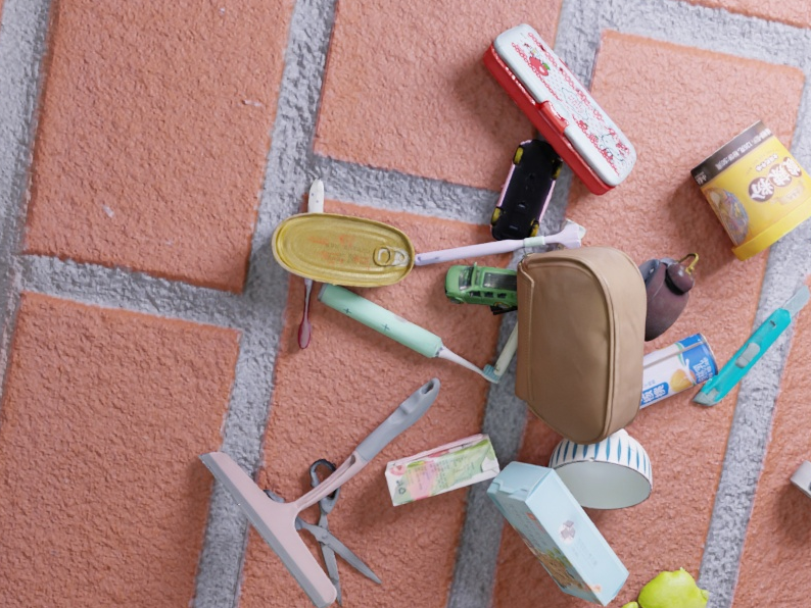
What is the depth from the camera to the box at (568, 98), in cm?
100.6
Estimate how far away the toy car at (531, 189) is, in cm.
102.7
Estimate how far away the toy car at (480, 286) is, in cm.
102.8
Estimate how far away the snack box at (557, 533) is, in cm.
102.7
